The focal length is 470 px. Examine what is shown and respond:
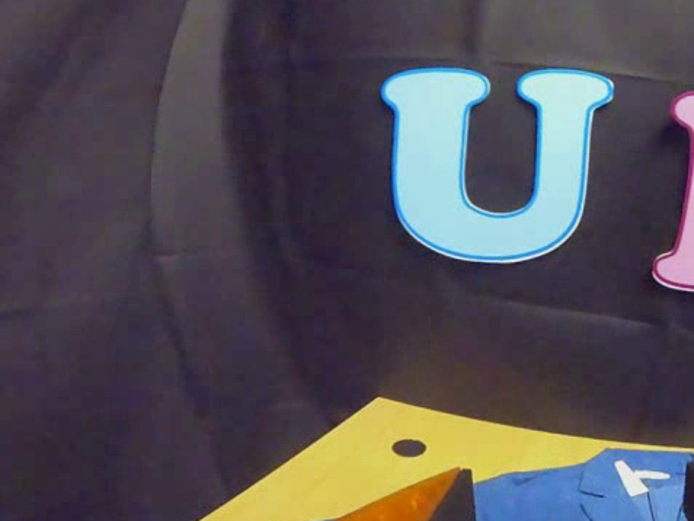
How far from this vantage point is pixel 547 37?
502mm

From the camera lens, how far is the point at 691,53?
1.303ft

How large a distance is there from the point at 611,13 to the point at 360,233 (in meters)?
0.523

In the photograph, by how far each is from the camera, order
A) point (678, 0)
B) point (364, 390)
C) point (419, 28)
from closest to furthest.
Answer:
point (678, 0)
point (419, 28)
point (364, 390)

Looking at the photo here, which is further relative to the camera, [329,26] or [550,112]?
[329,26]

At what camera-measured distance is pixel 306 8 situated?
0.755 m

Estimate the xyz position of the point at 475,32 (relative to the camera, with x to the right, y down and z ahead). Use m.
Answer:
(0.143, -0.359, 0.564)

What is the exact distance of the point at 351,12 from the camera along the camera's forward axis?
2.278ft

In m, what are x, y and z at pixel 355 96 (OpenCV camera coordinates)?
(-0.006, -0.290, 0.712)

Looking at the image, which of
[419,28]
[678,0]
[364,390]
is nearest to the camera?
[678,0]

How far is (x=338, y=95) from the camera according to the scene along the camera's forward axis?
73.6 centimetres

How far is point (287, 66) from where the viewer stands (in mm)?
801

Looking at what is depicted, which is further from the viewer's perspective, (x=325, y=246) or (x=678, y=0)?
(x=325, y=246)

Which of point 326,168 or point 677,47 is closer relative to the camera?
point 677,47

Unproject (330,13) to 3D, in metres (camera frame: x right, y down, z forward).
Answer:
(-0.079, -0.473, 0.722)

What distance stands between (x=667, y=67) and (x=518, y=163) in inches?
9.51

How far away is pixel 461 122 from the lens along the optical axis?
0.595 meters

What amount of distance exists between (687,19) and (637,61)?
0.096 meters

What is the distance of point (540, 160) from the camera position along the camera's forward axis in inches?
21.14

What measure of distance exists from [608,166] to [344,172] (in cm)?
41.4

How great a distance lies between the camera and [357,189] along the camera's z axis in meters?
0.742

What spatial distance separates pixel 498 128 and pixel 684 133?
0.800 feet

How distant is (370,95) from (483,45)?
7.84 inches
